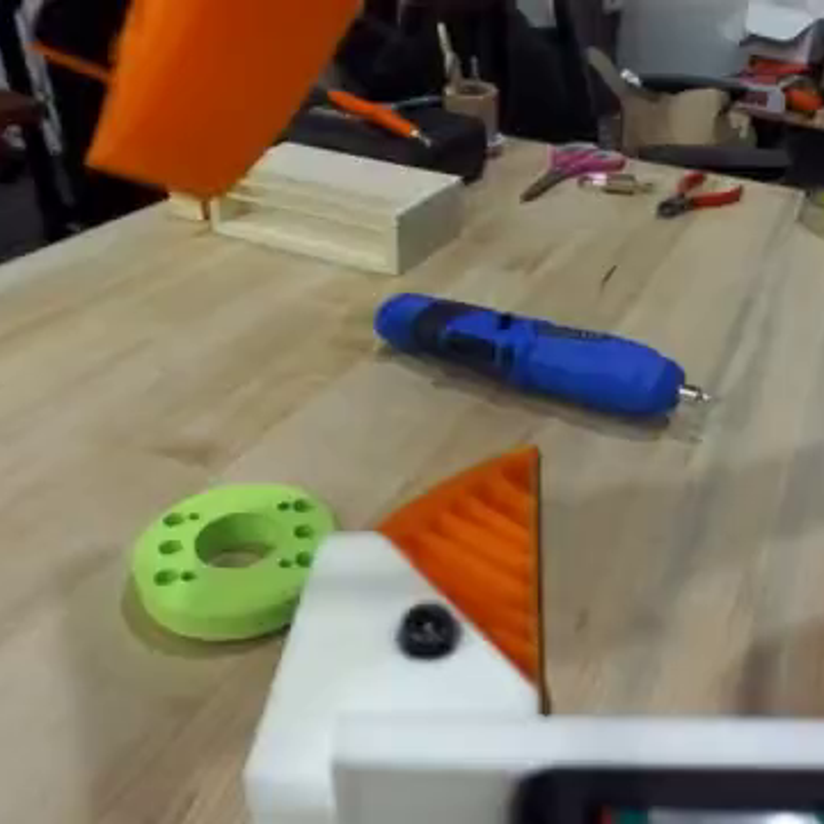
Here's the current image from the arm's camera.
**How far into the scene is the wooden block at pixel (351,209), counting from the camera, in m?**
0.670

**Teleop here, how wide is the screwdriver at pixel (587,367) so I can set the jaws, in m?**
0.044

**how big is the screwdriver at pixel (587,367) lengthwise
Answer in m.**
0.226

